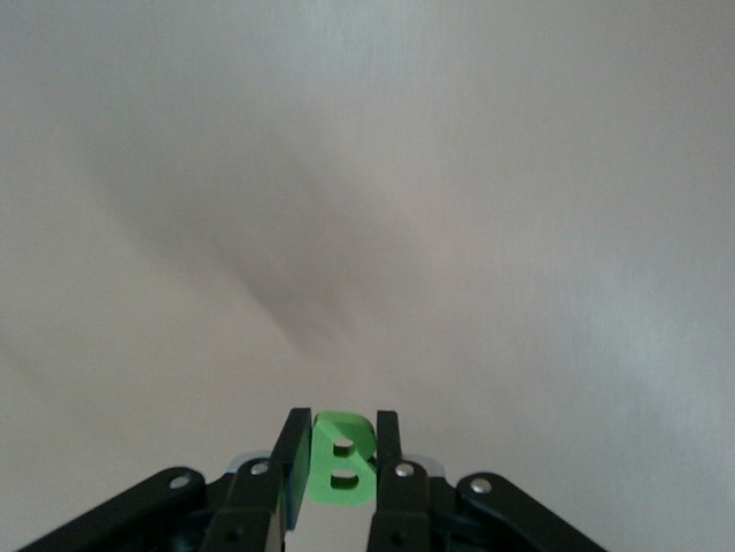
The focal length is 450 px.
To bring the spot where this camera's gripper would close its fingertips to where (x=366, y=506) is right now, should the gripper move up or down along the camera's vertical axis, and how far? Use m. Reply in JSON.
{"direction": "down", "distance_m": 0.062}

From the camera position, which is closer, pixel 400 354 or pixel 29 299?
pixel 400 354

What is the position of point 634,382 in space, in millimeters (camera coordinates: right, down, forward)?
(125, 48, 210)

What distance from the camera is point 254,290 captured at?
0.230 metres

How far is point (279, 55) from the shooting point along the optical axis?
0.673 ft

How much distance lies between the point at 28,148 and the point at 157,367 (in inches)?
5.27

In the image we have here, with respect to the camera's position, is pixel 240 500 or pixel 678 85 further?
pixel 678 85

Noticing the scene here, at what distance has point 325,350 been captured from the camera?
0.230 meters

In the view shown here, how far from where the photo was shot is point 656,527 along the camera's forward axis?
222mm

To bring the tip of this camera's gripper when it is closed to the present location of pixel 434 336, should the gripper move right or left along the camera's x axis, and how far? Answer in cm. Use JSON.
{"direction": "right", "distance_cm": 4.2}

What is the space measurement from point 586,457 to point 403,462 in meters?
0.145

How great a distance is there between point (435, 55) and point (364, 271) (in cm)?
10.3

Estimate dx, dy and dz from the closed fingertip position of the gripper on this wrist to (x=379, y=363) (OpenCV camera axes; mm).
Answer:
(15, -20, 63)

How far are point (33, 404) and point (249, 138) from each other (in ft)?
0.684

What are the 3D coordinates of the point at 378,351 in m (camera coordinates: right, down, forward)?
(0.004, 0.036, 0.226)

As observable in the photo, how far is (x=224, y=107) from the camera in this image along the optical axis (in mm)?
214

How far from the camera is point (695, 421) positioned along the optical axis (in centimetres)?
20.9

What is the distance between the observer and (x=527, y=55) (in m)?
0.189

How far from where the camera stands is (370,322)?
22.3 centimetres

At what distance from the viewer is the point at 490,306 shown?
0.213 metres

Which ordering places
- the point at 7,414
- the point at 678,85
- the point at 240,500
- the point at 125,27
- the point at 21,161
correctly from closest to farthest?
the point at 240,500 → the point at 678,85 → the point at 125,27 → the point at 21,161 → the point at 7,414

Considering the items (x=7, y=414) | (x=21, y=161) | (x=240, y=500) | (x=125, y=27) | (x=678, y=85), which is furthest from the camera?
(x=7, y=414)

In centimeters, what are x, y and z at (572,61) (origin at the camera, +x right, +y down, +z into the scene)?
(8.5, -9.3, 18.7)

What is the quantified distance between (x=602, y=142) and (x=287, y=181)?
0.143 m

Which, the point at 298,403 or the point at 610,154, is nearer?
the point at 610,154

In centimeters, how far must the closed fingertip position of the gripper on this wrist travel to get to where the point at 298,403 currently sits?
7.9

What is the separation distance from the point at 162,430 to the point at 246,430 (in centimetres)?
5.2
